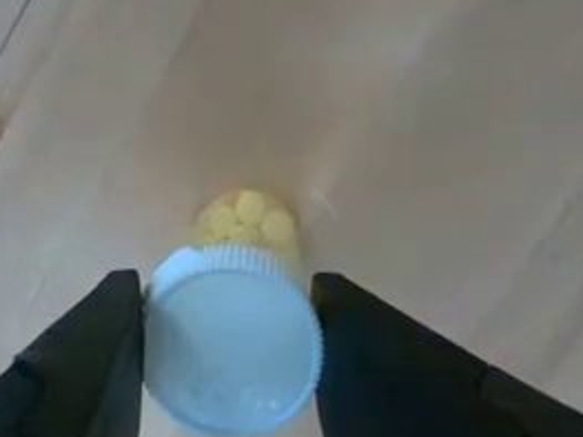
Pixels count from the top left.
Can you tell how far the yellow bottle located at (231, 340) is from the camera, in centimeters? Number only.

9.5

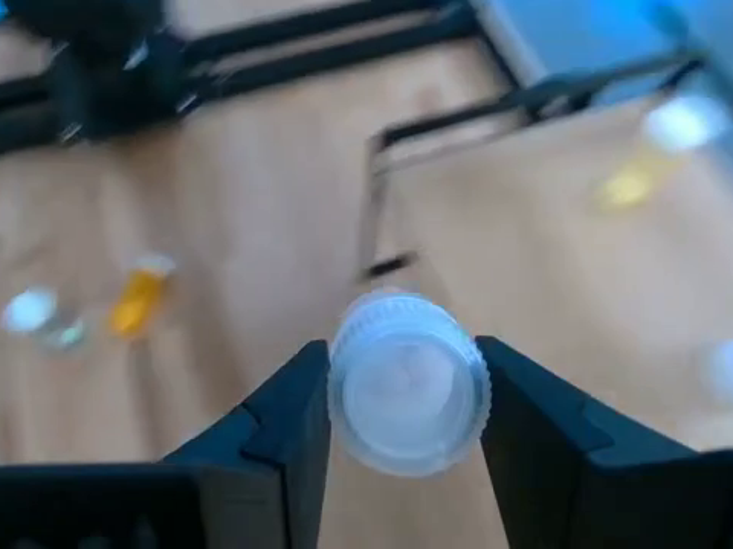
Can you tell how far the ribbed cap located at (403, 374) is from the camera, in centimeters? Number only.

9.4

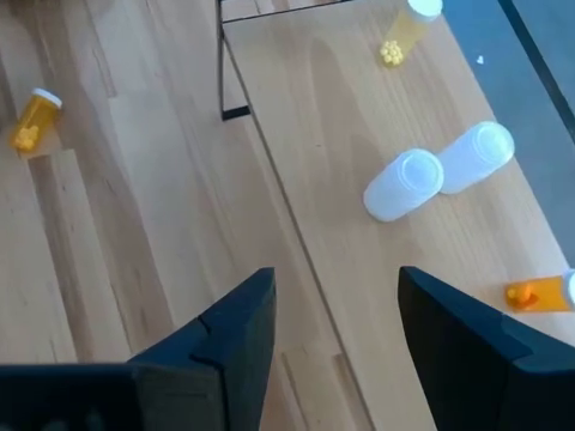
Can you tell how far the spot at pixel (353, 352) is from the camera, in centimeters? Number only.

25.7

